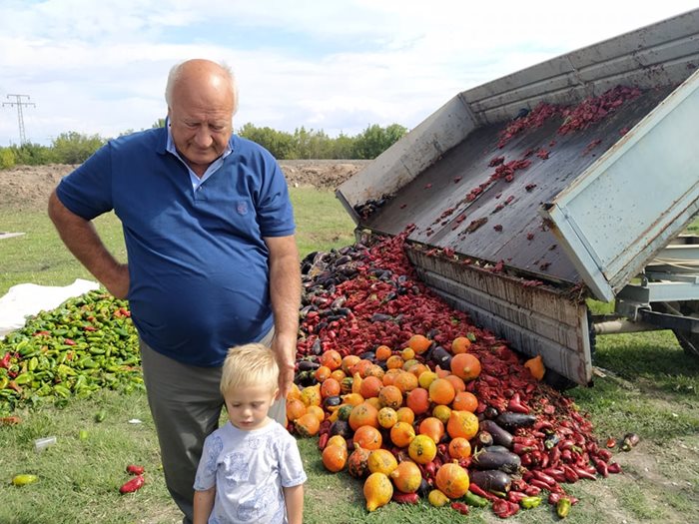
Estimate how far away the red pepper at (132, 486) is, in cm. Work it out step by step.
Edge pixels: (121, 494), (144, 477)
Actual size ≈ 19.4 cm
Size in pixels = √((144 - 121)² + (494 - 477)²) = 29 px
Focal length ≈ 620 px
Distance from the camera = focal length · actual size / size in pixels = 620 · 19.4 / 29 = 414.8 cm
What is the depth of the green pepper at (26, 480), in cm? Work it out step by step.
Edge pixels: (11, 482), (37, 476)
Actual size ≈ 18.6 cm
Size in pixels = √((37 - 11)² + (482 - 476)²) = 27 px
Distance from the camera = focal length · actual size / size in pixels = 620 · 18.6 / 27 = 427.1 cm
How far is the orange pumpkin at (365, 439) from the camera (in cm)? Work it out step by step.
Edge pixels: (352, 437), (382, 437)
Actual size ≈ 20.8 cm
Size in pixels = 382 - 352 = 30 px
Distance from the camera = focal length · actual size / size in pixels = 620 · 20.8 / 30 = 429.9 cm
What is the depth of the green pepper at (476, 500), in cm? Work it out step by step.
Edge pixels: (464, 495), (488, 506)
Actual size ≈ 16.5 cm
Size in pixels = √((488 - 464)² + (506 - 495)²) = 26 px
Distance from the camera = focal length · actual size / size in pixels = 620 · 16.5 / 26 = 393.5 cm
